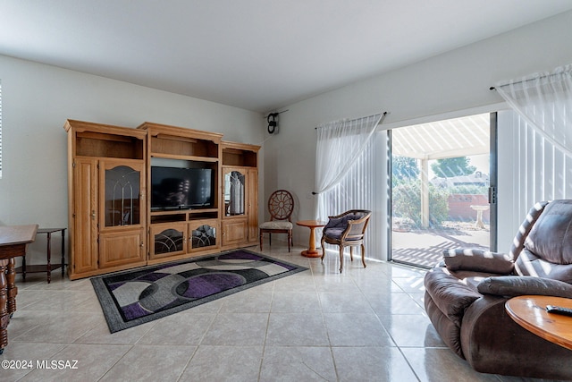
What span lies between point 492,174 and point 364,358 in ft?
8.38

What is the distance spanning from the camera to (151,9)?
2352mm

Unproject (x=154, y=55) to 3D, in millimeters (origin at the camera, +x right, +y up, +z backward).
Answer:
(-1685, 1725, -3195)

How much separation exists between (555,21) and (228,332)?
13.8 feet

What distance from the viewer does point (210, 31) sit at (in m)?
2.70

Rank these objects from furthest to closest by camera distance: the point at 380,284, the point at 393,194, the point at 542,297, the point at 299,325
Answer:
the point at 393,194 → the point at 380,284 → the point at 299,325 → the point at 542,297

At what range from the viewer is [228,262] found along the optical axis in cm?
382

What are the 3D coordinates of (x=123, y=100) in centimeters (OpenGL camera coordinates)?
(-259, 144, -399)

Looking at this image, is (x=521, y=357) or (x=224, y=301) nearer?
(x=521, y=357)

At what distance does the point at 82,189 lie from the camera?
3.19 metres

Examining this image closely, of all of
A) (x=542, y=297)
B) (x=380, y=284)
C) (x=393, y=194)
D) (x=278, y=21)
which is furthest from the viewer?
(x=393, y=194)

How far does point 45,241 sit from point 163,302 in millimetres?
2263

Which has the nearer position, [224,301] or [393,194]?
[224,301]

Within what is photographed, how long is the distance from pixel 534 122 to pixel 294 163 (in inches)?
138

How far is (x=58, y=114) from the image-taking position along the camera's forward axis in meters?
3.50

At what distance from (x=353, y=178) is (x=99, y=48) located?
387cm

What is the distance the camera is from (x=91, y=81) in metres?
3.73

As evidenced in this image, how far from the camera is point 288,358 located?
1.70m

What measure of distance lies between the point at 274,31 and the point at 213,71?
133cm

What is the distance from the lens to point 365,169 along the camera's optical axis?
4016 millimetres

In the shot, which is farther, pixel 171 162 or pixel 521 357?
pixel 171 162

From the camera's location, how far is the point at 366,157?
13.1 feet

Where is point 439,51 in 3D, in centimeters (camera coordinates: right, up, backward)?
(191, 174, -312)
